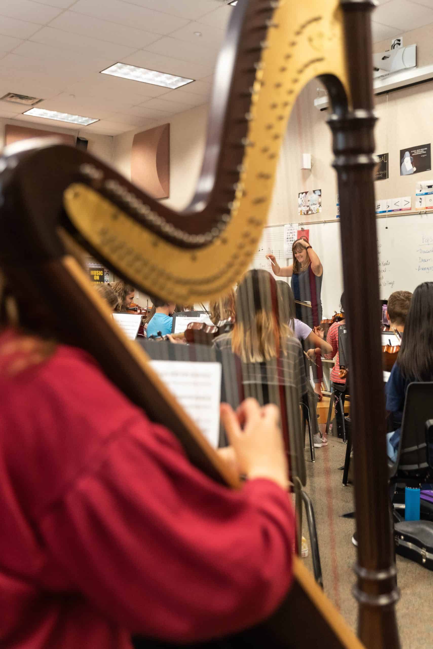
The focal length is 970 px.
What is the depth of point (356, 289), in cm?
343.5
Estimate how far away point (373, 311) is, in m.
3.427
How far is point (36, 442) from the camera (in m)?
2.798
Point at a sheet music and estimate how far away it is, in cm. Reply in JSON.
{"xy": [193, 396], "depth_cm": 331.2}
